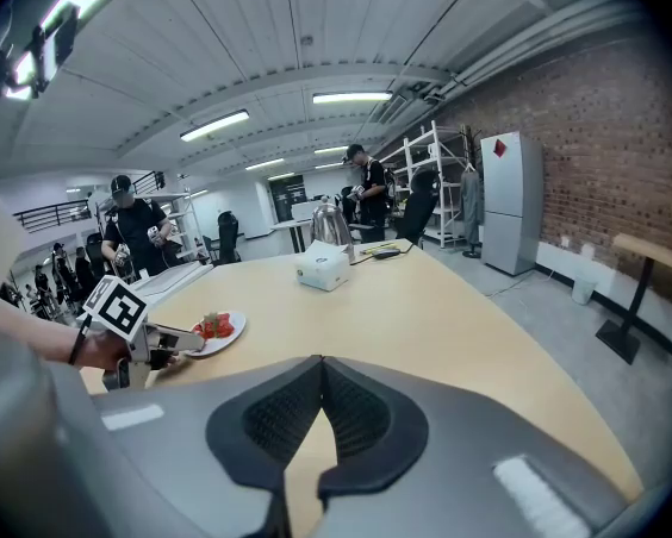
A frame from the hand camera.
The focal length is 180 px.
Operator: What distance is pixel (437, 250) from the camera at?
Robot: approx. 2.71 metres
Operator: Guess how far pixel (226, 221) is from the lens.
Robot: approx. 1.96 metres
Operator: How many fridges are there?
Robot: One
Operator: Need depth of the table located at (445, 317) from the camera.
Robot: approx. 0.30 metres
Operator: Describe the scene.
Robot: A gripper is held over a light wooden table in a large workshop-like room with a brick wall. On the table are a plate with something red on it, a white box and a metal kettle, and a hand holding another gripper with a square black-and-white marker reaches in from the left. People in dark clothes and caps stand in the background near white shelving.
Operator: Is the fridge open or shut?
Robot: Shut
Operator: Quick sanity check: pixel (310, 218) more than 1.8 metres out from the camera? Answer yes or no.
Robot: yes
